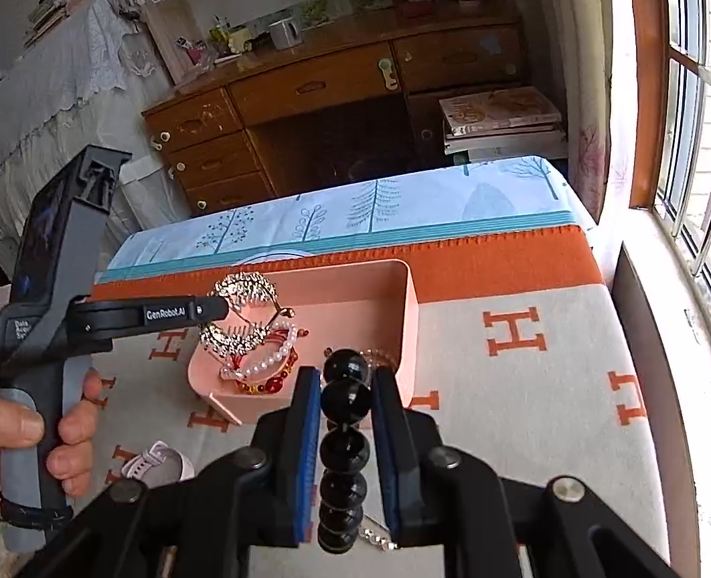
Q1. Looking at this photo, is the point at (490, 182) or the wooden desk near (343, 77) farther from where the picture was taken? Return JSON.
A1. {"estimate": "wooden desk near (343, 77)"}

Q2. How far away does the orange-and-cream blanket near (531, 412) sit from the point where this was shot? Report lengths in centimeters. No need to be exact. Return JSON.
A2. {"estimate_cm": 26}

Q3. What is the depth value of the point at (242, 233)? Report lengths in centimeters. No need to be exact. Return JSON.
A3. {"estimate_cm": 52}

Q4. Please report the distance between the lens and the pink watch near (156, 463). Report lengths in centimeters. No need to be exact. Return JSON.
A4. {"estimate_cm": 31}

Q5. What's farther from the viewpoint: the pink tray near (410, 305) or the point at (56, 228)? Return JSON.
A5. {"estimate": "pink tray near (410, 305)"}

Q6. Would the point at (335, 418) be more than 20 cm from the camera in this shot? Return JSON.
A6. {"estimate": false}

